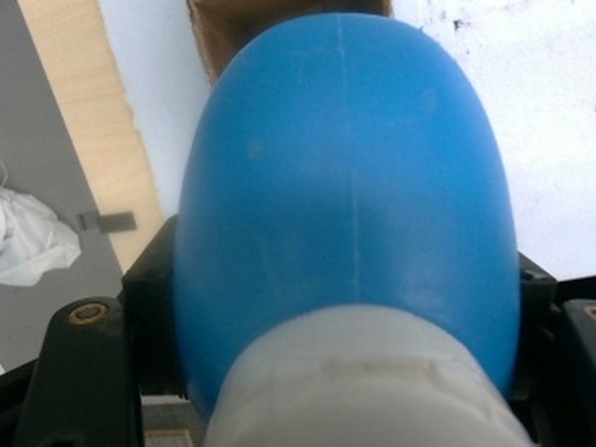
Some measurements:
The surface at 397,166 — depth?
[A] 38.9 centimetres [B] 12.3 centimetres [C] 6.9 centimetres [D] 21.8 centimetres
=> [C] 6.9 centimetres
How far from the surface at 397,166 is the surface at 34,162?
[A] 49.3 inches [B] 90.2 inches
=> [A] 49.3 inches
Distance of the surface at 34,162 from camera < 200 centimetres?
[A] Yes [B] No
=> [A] Yes
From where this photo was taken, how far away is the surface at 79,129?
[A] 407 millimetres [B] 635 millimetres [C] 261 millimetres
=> [A] 407 millimetres
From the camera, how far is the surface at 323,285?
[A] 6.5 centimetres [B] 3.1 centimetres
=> [A] 6.5 centimetres
